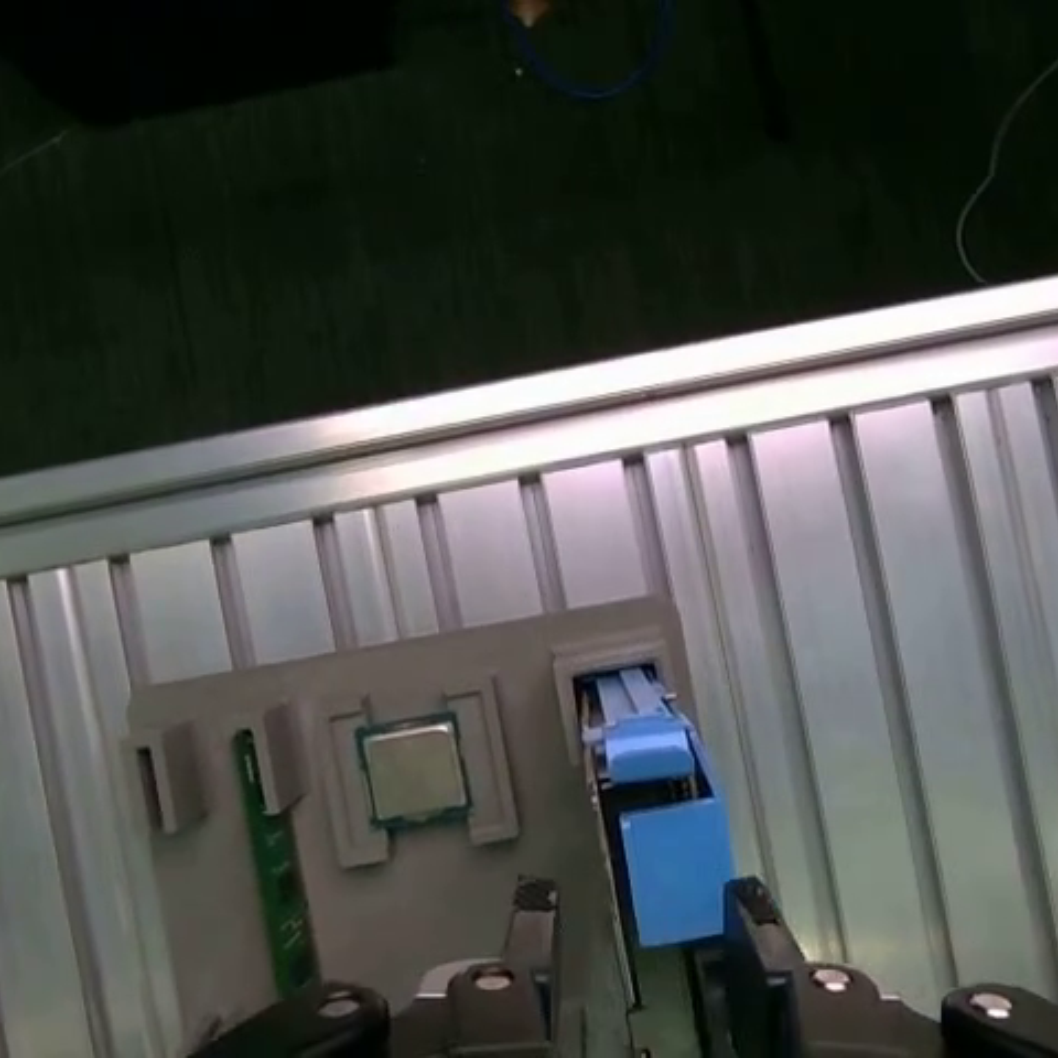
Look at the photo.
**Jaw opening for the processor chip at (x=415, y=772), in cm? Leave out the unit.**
3.5

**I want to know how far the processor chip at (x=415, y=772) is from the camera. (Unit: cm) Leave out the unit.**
30.6

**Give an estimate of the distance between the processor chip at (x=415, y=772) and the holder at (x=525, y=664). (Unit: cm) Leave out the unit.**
5.4

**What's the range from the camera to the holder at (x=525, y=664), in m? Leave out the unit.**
0.319

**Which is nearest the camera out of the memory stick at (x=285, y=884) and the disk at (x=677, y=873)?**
disk

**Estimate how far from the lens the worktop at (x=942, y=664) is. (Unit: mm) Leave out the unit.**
328

